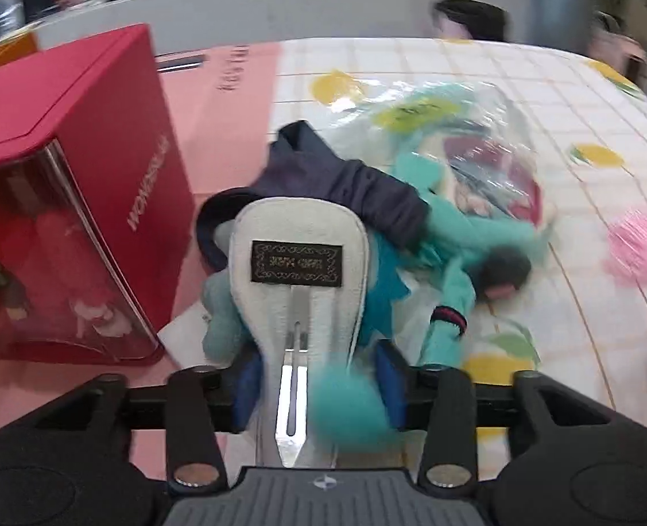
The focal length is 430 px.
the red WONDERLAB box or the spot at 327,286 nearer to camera the red WONDERLAB box
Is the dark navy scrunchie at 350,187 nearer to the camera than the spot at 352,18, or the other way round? the dark navy scrunchie at 350,187
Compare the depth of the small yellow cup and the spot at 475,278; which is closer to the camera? not in frame
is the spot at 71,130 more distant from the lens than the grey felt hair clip nope
